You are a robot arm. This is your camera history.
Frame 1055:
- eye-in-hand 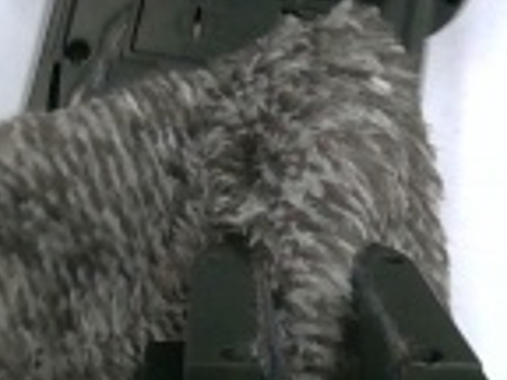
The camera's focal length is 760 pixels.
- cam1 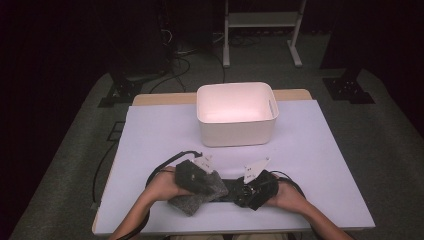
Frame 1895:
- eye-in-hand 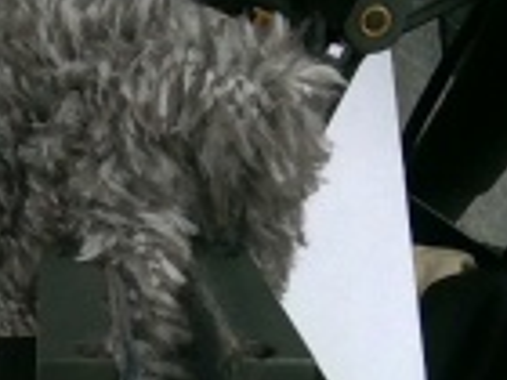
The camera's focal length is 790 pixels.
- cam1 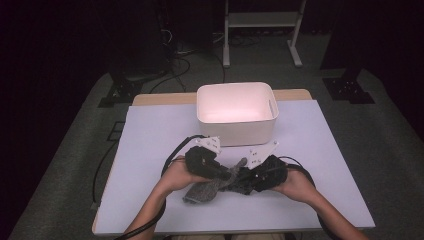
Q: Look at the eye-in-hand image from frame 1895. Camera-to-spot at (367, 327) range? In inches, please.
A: around 9.8 inches
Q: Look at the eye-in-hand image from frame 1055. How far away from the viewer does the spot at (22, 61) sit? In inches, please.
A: around 6.5 inches
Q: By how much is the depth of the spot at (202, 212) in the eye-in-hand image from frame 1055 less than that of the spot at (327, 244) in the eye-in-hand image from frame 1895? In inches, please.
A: 6.2 inches
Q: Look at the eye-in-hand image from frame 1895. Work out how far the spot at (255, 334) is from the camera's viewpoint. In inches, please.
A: around 3.2 inches
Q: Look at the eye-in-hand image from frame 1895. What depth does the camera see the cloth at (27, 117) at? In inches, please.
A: around 4.4 inches
